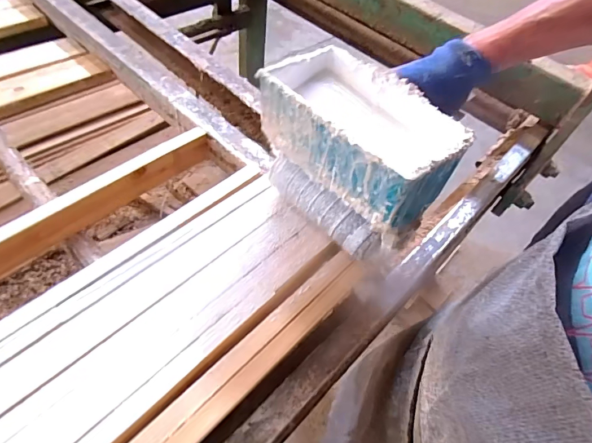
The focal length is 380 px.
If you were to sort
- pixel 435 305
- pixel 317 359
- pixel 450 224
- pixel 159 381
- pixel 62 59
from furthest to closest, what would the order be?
pixel 435 305, pixel 62 59, pixel 450 224, pixel 317 359, pixel 159 381

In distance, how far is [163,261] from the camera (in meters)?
0.412

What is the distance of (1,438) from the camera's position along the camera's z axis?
0.303 metres

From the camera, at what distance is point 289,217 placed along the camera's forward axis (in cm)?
46.7

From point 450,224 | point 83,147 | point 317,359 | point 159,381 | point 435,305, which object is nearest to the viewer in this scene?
point 159,381

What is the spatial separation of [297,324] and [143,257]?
18.0 cm

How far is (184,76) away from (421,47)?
0.501 m

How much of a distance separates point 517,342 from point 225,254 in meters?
0.290

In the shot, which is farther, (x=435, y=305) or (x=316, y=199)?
(x=435, y=305)

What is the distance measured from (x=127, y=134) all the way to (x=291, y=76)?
5.168 feet

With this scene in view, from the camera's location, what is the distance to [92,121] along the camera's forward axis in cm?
169.5

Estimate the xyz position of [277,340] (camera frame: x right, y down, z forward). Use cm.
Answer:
(-1.8, 11.7, 37.7)

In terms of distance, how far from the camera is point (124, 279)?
39.4 cm

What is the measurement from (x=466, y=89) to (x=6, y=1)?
0.932 m

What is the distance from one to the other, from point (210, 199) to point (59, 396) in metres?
0.248

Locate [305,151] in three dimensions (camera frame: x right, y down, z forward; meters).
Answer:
(0.009, -0.068, 0.371)

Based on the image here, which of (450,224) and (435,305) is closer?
(450,224)

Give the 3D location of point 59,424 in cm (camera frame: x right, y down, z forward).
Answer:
(-19.3, 16.6, 31.1)

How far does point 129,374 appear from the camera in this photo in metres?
0.340

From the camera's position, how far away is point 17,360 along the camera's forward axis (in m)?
0.338

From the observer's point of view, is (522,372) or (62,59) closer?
(522,372)

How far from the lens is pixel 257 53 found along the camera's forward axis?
1.508m

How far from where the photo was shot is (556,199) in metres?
2.030
